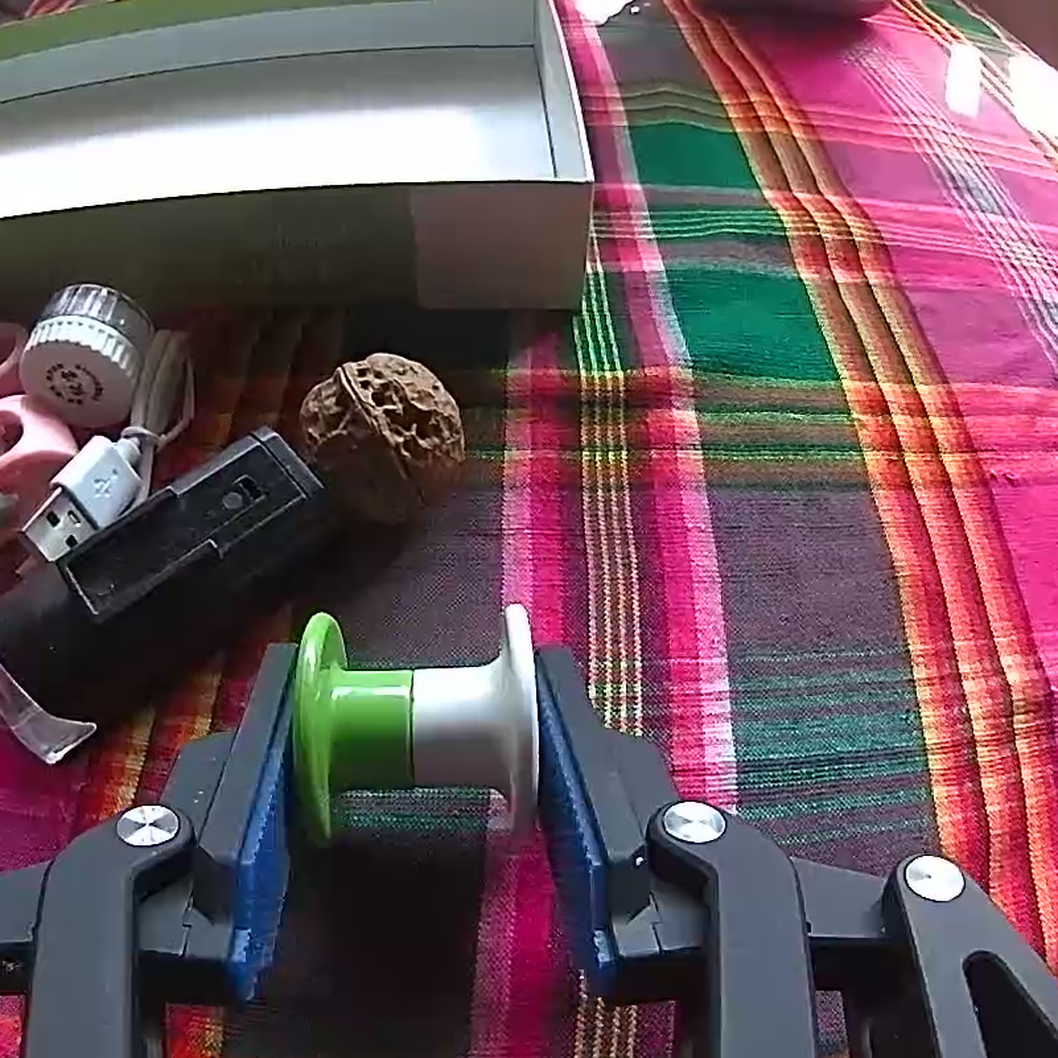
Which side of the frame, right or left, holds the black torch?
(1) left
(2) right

(1)

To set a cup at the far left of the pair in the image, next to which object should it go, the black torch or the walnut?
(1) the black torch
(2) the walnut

(1)

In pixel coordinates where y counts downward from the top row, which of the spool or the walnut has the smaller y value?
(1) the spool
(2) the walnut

(2)

